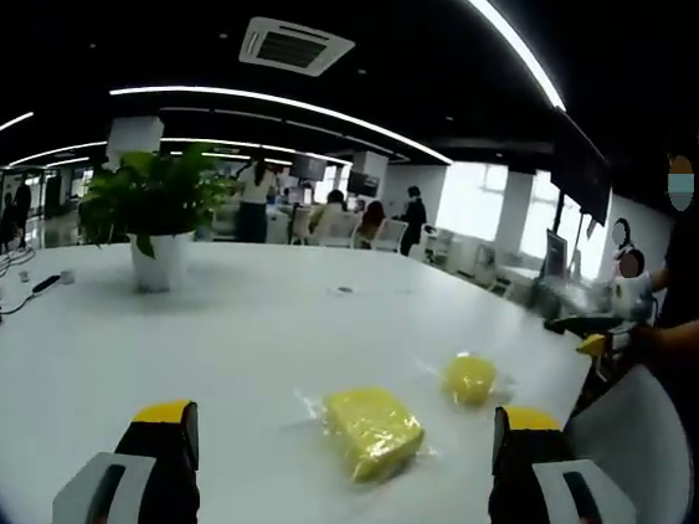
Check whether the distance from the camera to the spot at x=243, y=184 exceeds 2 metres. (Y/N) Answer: Y
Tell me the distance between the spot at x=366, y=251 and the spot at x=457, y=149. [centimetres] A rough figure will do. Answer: Approximately 492 centimetres.
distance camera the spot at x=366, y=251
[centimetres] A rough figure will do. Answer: About 136 centimetres.
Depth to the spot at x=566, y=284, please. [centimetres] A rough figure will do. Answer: It's about 98 centimetres away.
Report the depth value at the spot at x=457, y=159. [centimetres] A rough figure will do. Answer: Approximately 537 centimetres.
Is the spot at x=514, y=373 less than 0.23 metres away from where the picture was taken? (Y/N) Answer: N
